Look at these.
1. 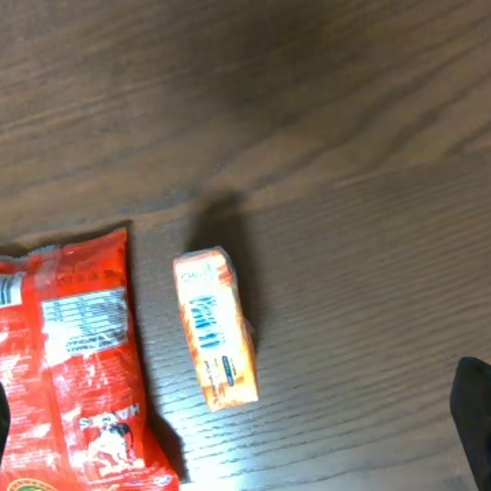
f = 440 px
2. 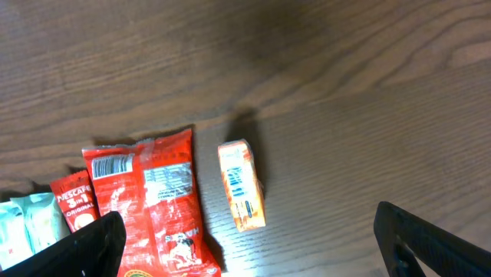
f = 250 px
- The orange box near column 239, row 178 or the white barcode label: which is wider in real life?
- the orange box
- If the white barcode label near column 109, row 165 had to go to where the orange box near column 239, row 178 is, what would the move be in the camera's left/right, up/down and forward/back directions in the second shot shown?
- 12.4 centimeters right, 0.7 centimeters down, 2.8 centimeters back
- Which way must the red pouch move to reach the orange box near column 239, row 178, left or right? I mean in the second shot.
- right
